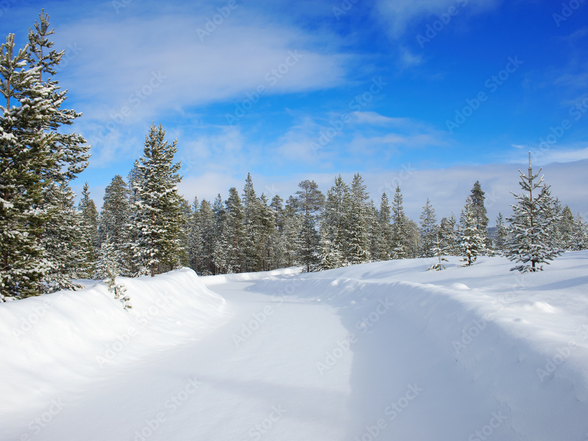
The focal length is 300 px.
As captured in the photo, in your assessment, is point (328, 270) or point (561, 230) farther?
point (561, 230)

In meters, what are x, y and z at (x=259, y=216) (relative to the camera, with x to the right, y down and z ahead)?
(-5.65, -0.65, 50.08)

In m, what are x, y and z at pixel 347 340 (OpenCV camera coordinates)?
(1.50, 3.35, 8.42)

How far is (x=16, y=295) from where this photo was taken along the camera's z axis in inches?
385

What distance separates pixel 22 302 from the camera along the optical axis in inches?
247

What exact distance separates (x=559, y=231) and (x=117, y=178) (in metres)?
63.2

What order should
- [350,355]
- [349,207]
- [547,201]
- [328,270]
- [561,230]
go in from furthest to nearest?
[561,230] → [349,207] → [328,270] → [547,201] → [350,355]

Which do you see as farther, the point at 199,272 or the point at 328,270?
the point at 199,272

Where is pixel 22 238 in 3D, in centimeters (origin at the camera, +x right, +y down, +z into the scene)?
(-840, 56, 965)

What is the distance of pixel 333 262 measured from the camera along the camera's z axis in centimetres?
3504

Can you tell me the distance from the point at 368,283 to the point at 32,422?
1286 cm

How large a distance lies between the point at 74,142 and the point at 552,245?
82.3 feet

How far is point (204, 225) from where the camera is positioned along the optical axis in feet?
193

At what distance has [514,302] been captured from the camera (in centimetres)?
615

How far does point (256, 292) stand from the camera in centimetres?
2743

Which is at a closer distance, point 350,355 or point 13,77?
point 350,355

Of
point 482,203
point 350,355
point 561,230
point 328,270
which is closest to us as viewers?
point 350,355

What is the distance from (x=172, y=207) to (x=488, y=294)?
67.1 ft

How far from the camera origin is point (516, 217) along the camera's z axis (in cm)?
1434

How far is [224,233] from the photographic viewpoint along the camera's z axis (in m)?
51.3

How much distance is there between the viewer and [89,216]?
46.8m

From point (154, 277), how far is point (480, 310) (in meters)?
12.5

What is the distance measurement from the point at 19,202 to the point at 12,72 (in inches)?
170
